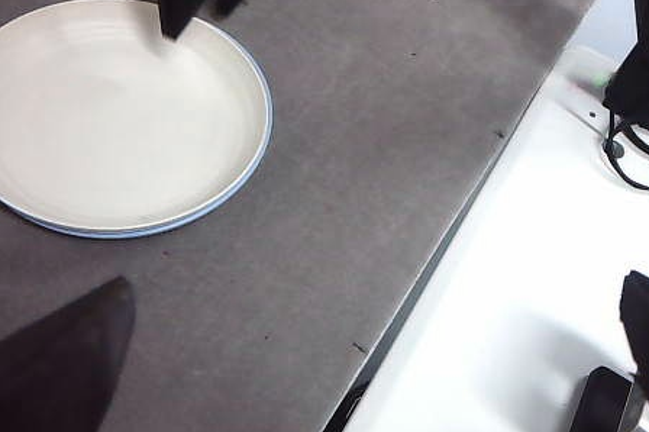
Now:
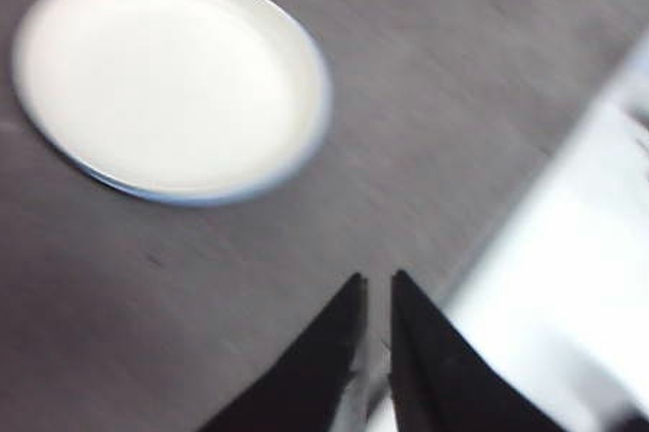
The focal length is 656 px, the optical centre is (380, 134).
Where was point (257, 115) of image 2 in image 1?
[204, 137]
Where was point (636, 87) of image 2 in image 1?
[580, 58]
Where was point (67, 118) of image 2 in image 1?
[9, 165]
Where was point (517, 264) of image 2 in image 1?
[483, 250]
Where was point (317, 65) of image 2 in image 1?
[260, 80]
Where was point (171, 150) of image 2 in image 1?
[119, 183]
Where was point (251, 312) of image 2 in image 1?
[216, 335]
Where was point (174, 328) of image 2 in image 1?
[139, 362]
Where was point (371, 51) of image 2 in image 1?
[314, 58]
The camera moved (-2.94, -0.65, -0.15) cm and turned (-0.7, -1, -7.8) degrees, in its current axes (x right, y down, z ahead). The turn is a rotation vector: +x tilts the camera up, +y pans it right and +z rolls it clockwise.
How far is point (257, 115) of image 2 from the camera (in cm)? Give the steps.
In image 1: (204, 137)
Lens distortion: small
Without the rotation = (204, 137) rotated by (0.7, 1, 7.8) degrees = (218, 106)
Disparity in x = 218 − 257 = -39 px
Pixels from centre = 218 − 380 = -162 px
Depth = (focal length × move right − pixels from centre × move ahead) / disparity = (656 × (-2.94) − (-162) × (-0.15)) / (-39) = (-1928.64 − 24.3) / (-39) = -1952.94 / (-39) = 50.1 cm
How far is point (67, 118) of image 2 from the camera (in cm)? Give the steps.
In image 1: (9, 165)
Lens distortion: small
Without the rotation = (9, 165) rotated by (0.7, 1, 7.8) degrees = (24, 107)
Disparity in x = 24 − 67 = -43 px
Pixels from centre = 24 − 380 = -356 px
Depth = (focal length × move right − pixels from centre × move ahead) / disparity = (656 × (-2.94) − (-356) × (-0.15)) / (-43) = (-1928.64 − 53.4) / (-43) = -1982.04 / (-43) = 46.1 cm
